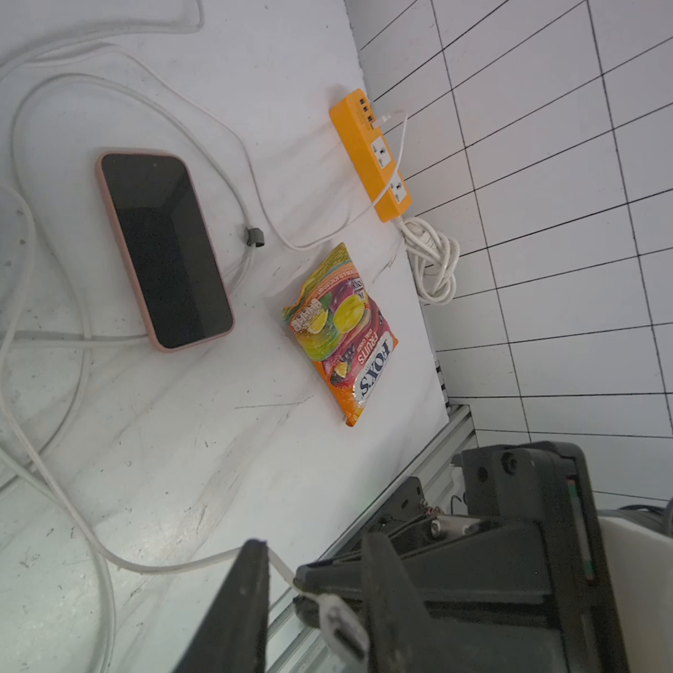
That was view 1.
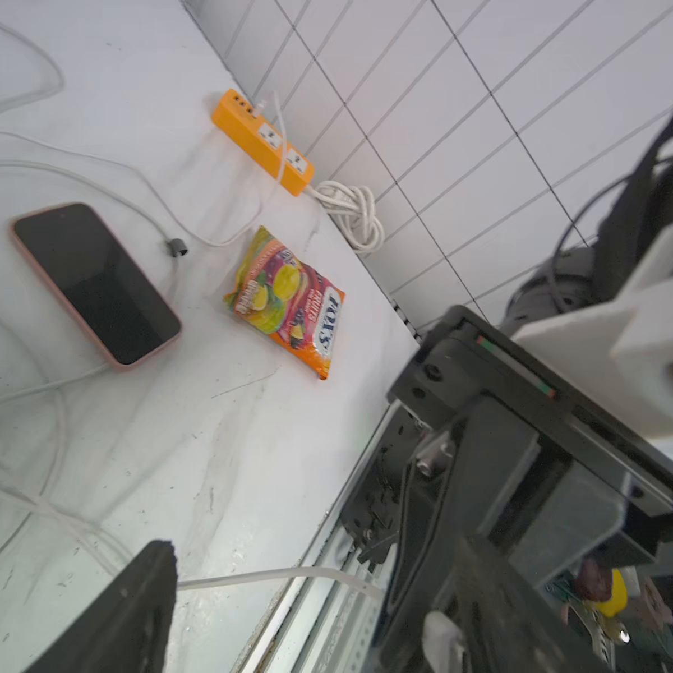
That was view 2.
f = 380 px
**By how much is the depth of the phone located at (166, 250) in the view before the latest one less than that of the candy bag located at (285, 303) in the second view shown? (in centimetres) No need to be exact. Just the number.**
14

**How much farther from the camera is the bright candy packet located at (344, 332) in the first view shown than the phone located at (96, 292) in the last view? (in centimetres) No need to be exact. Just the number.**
8

